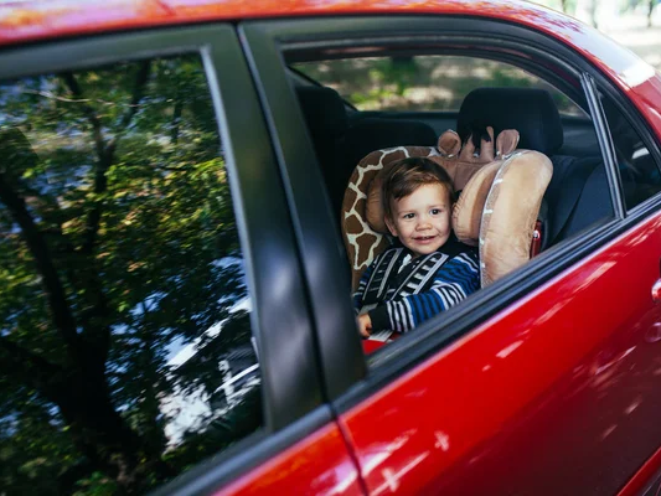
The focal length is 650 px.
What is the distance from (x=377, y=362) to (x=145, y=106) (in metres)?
0.56

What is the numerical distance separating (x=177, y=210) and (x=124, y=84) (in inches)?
8.4

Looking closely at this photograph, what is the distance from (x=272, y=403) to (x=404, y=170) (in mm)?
1419

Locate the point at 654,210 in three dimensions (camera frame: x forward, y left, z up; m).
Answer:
(1.73, -0.86, 0.10)

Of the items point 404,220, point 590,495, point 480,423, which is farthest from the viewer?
point 404,220

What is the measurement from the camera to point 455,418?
1093 mm

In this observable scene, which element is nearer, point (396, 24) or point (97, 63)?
point (97, 63)

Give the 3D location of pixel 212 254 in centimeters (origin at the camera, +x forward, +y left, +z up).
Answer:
(105, 19, -1)

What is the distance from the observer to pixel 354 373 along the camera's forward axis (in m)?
1.04

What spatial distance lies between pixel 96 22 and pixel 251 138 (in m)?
0.27

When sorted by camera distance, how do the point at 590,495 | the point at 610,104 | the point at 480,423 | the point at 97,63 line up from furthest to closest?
the point at 610,104 → the point at 590,495 → the point at 480,423 → the point at 97,63

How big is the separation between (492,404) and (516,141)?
130 centimetres

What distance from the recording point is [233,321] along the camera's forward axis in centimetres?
102

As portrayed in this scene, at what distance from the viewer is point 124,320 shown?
39.4 inches

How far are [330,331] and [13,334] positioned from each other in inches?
17.9

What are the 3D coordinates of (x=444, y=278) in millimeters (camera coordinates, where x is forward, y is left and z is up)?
(1992, -349, -93)

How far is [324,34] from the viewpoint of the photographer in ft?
3.75

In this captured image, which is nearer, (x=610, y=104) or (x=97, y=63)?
(x=97, y=63)

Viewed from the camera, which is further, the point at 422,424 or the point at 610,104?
the point at 610,104

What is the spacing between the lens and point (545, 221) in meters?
2.16

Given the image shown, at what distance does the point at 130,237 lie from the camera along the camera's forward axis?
1.03 m

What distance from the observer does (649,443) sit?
5.38ft

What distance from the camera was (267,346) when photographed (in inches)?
38.0
